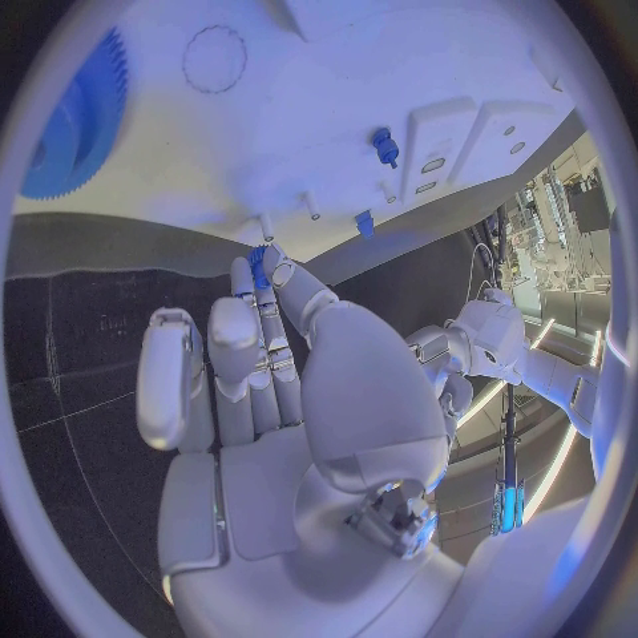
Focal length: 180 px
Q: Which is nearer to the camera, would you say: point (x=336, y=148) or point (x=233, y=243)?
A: point (x=336, y=148)
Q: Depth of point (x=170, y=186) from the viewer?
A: 2.8 inches
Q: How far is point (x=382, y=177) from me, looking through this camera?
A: 5.5 inches
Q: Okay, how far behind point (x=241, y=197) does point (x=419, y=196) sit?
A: 2.6 inches
